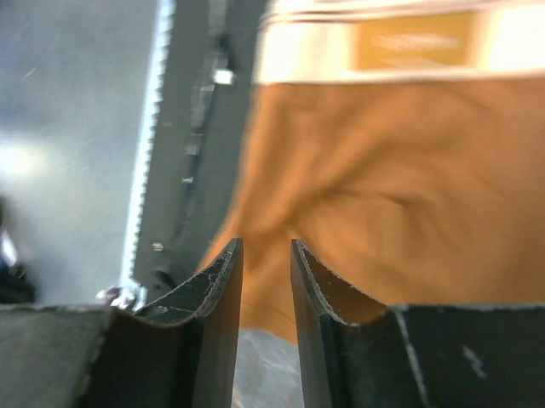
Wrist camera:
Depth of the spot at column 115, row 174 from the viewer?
approximately 327 millimetres
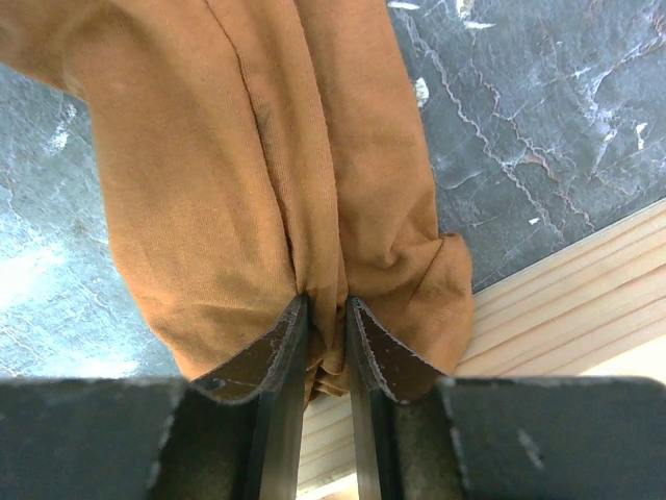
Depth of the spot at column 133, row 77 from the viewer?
approximately 110 millimetres
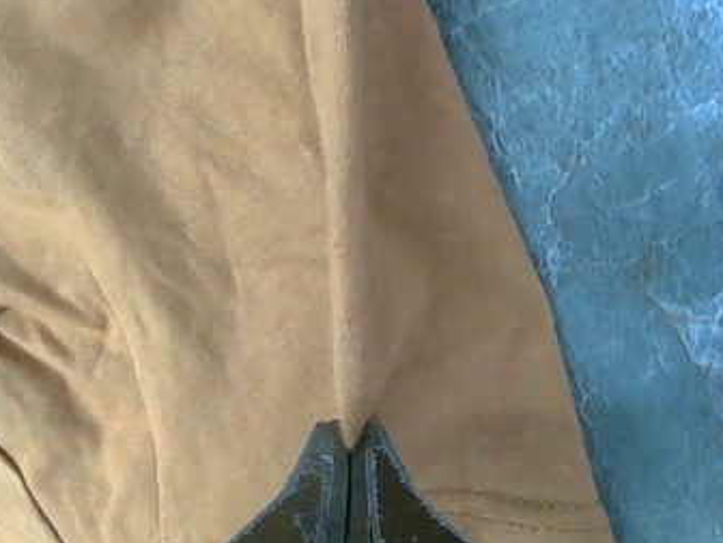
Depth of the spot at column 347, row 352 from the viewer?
approximately 148 millimetres
